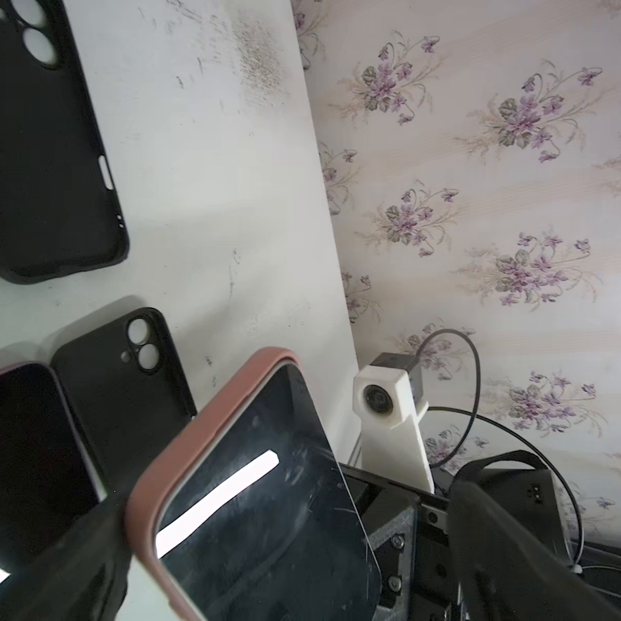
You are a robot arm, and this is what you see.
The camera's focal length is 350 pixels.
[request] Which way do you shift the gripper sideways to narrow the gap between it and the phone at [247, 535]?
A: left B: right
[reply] A
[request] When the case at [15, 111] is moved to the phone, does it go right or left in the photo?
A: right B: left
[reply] A
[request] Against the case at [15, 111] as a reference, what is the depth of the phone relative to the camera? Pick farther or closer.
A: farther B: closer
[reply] B
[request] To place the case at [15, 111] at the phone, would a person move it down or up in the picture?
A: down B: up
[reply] A
